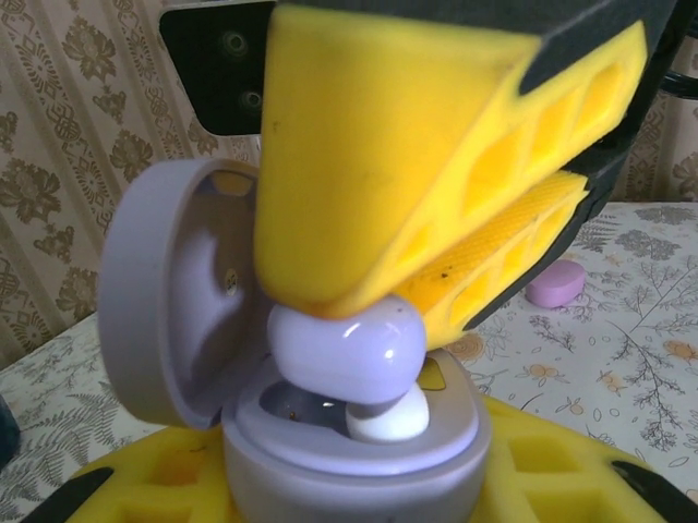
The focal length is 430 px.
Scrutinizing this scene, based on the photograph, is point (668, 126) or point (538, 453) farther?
point (668, 126)

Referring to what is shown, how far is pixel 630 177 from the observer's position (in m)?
0.600

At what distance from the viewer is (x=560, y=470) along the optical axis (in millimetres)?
65

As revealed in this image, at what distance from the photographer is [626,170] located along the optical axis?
59.9cm

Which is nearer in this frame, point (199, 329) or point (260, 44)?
point (199, 329)

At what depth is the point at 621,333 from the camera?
345mm

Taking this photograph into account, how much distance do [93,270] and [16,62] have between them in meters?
0.246

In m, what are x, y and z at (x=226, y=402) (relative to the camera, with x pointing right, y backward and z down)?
(-0.018, -0.061, 0.020)

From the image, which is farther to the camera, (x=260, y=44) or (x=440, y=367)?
(x=260, y=44)

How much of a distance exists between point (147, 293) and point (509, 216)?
0.192 ft

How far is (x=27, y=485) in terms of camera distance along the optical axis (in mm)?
304

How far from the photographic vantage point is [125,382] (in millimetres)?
49

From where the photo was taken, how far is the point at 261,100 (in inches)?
5.36

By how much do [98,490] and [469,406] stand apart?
0.170ft

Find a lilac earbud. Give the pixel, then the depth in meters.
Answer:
(346, 343), 0.050 meters

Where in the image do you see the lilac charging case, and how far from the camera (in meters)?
[349,458], 0.048 meters

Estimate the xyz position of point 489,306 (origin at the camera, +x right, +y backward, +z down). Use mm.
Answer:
(27, -84, 9)

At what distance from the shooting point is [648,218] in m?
0.513
